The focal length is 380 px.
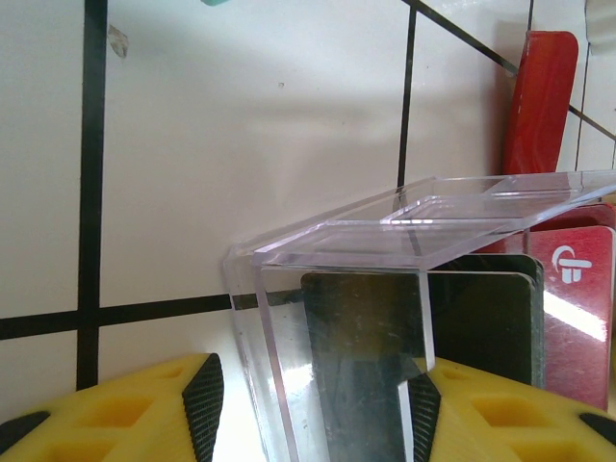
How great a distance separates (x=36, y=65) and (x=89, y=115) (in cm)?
1.1

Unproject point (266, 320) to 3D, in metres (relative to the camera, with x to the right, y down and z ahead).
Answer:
(-0.011, 0.024, 0.105)

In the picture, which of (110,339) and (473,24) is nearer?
(110,339)

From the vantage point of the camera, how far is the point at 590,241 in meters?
0.10

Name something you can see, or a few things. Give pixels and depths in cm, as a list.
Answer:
- black card (361, 366): 8.8 cm

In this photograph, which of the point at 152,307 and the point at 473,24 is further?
the point at 473,24

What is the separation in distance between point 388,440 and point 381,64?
111 millimetres

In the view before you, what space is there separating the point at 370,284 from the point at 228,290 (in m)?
0.04

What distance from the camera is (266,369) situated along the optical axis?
0.11m

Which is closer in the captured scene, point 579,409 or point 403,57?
point 579,409

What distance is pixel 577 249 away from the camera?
0.318 feet

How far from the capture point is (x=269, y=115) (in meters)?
0.10

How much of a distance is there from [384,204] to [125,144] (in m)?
0.08

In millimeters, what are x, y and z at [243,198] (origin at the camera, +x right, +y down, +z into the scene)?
(-16, -9, 97)

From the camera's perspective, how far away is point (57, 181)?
0.233 ft

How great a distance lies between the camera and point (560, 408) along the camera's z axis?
0.211 ft

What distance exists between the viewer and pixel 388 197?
13.4 centimetres

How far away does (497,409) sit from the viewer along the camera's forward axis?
0.07 metres
